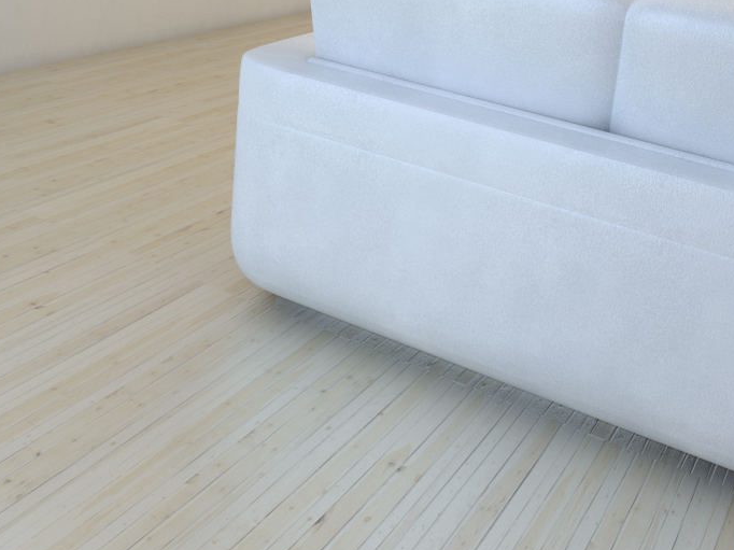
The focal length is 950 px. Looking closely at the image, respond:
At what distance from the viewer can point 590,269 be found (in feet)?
5.60

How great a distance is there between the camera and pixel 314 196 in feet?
6.42

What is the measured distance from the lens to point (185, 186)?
2.79 meters

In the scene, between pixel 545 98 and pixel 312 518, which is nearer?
pixel 312 518

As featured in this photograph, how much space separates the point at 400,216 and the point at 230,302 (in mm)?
532

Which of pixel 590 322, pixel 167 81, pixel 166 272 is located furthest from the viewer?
pixel 167 81

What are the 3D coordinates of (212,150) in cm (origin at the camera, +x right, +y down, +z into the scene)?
(-50, -41, 310)

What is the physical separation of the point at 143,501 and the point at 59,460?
0.18 metres

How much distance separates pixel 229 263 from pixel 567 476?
102cm

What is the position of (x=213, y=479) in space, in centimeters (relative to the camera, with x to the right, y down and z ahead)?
(-26, 35, 163)

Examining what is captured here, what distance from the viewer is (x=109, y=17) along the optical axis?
3.99m

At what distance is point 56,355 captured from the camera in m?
1.92

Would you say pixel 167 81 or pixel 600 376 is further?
pixel 167 81

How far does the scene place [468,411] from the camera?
1.91 metres

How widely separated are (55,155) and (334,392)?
1.45 meters

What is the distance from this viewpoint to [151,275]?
227 cm

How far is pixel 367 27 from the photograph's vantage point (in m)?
1.88

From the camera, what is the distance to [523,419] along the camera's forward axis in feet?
6.26

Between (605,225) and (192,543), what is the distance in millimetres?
870

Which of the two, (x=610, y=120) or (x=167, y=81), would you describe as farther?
(x=167, y=81)

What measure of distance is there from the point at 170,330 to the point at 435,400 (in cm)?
59

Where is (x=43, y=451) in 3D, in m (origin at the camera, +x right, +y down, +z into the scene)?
(-0.56, 0.30, 1.65)

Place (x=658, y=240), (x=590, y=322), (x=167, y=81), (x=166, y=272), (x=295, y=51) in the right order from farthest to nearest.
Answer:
(x=167, y=81) → (x=166, y=272) → (x=295, y=51) → (x=590, y=322) → (x=658, y=240)
